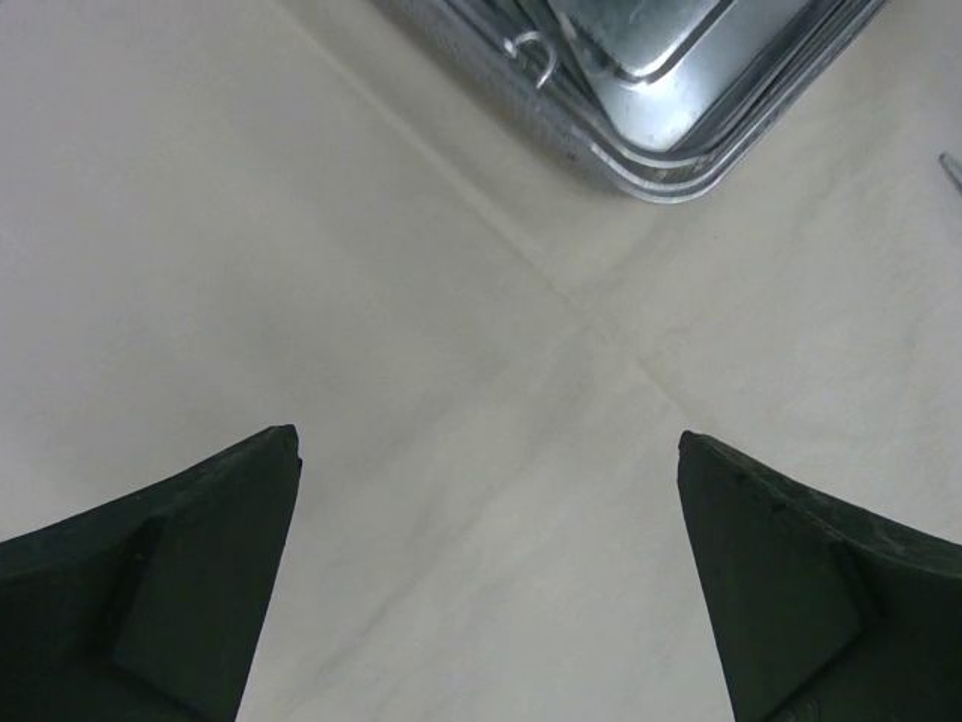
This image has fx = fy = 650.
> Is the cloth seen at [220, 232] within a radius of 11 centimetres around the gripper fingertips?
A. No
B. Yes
A.
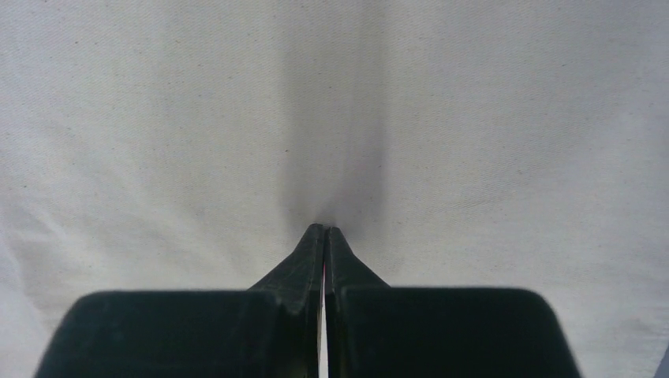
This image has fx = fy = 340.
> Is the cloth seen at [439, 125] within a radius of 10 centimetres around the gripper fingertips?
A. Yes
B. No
A.
